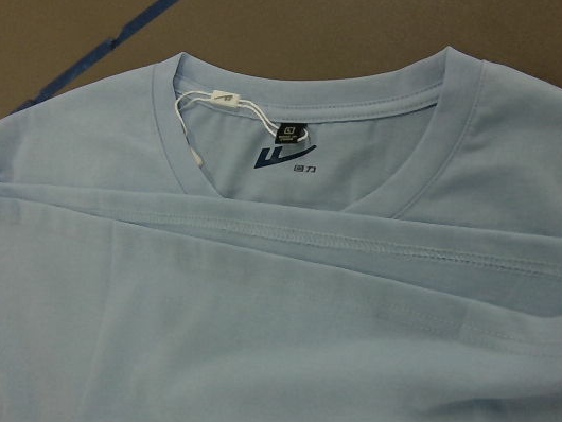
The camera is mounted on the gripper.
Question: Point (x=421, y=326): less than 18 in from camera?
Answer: yep

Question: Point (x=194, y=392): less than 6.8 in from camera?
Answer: nope

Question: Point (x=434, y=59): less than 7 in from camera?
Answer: nope

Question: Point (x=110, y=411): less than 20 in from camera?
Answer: yep

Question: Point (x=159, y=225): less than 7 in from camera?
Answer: nope

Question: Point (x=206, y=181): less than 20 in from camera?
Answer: yep

